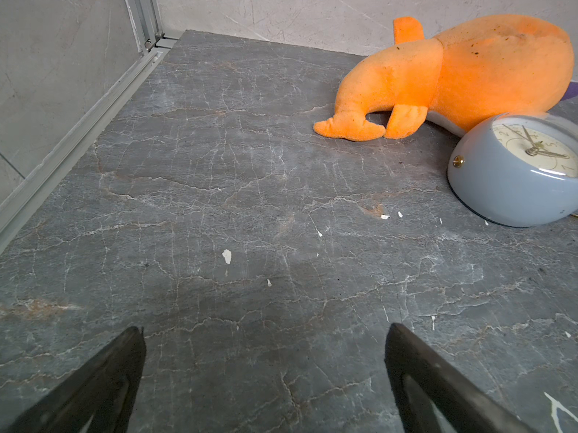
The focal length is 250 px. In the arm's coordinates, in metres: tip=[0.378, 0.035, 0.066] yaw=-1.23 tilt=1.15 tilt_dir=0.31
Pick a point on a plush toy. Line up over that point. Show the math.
Plush toy: at (497, 65)
Going straight down, the gripper lands at: (258, 365)
Error right in the image ≈ 0.199 m
Error up in the image ≈ 0.195 m
Image right, in the arm's axes = (cos(yaw), sin(yaw)) = (cos(-1.23), sin(-1.23)) = (0.334, -0.942)
Image up, in the arm's axes = (-sin(yaw), cos(yaw)) = (0.942, 0.334)
Move = error right * image right + error up * image up = 0.199 * (0.334, -0.942) + 0.195 * (0.942, 0.334) = (0.250, -0.122) m
Target = tip + move = (0.378, 0.035) + (0.250, -0.122) = (0.628, -0.087) m
Distance to move = sqrt(0.250^2 + (-0.122)^2) = 0.278 m
Lined up before the move (within 0.02 m)? 0.278 >= 0.02, so no
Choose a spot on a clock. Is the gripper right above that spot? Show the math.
Clock: at (526, 165)
Going straight down, the gripper lands at: (258, 365)
Error right in the image ≈ 0.186 m
Error up in the image ≈ 0.106 m
Image right, in the arm's axes = (cos(yaw), sin(yaw)) = (cos(-1.23), sin(-1.23)) = (0.334, -0.942)
Image up, in the arm's axes = (-sin(yaw), cos(yaw)) = (0.942, 0.334)
Move = error right * image right + error up * image up = 0.186 * (0.334, -0.942) + 0.106 * (0.942, 0.334) = (0.162, -0.140) m
Target = tip + move = (0.378, 0.035) + (0.162, -0.140) = (0.540, -0.105) m
Distance to move = sqrt(0.162^2 + (-0.140)^2) = 0.214 m
Lined up (within 0.02 m)? 0.214 >= 0.02, so no
